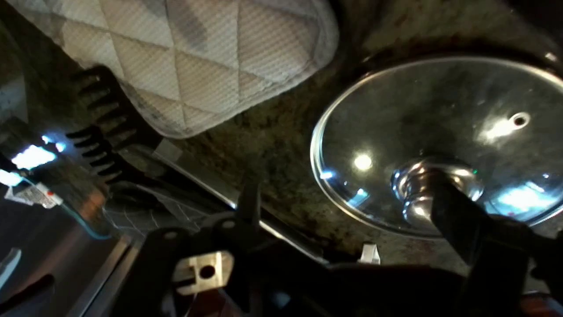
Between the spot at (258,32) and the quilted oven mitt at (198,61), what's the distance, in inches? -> 2.4in
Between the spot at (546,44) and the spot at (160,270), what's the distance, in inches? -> 8.8in
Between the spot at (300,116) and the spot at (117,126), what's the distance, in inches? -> 7.3in
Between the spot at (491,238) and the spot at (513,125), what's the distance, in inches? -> 6.1in
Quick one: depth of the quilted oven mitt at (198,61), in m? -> 0.250m
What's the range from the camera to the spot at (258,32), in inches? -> 8.5in
